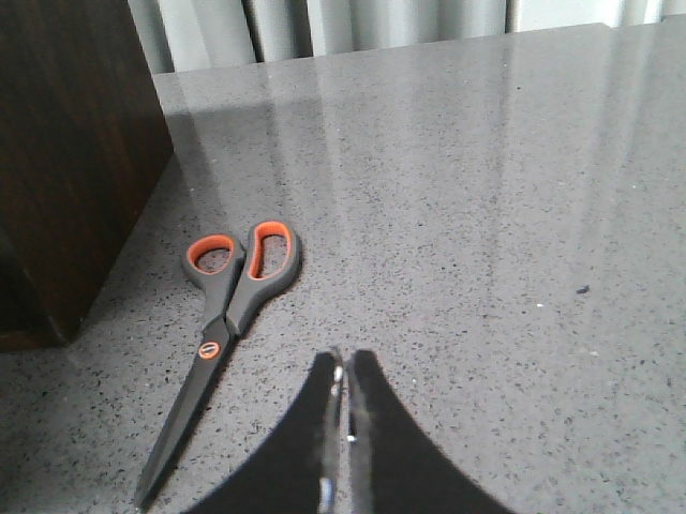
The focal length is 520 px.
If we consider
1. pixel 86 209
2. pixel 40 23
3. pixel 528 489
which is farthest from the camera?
pixel 86 209

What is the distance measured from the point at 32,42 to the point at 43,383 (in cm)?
18.4

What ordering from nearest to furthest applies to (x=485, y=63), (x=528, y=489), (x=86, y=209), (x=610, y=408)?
(x=528, y=489), (x=610, y=408), (x=86, y=209), (x=485, y=63)

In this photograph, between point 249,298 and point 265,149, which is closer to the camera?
point 249,298

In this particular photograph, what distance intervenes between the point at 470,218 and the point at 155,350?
8.61 inches

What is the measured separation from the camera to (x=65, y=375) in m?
0.283

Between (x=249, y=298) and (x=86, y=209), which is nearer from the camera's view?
(x=249, y=298)

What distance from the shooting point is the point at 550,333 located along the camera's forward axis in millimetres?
272

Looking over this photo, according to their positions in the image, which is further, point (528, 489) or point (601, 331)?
point (601, 331)

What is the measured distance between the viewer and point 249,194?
426mm

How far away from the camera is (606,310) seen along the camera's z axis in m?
0.282

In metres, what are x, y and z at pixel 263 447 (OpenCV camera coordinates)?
(-0.012, 0.029, 0.076)

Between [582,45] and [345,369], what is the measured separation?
63.7cm

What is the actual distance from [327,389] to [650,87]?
54.3 cm

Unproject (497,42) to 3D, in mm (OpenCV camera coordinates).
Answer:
(192, -260, 674)

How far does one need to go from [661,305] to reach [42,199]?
0.334 metres

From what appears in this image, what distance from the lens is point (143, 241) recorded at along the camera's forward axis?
0.383m

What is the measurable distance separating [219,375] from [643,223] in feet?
0.908

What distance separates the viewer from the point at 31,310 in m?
0.281

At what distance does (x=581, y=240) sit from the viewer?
0.332 meters

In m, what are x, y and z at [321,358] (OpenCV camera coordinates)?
(-0.005, 0.023, 0.105)

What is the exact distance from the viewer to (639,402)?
0.768ft

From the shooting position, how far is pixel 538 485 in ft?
0.685
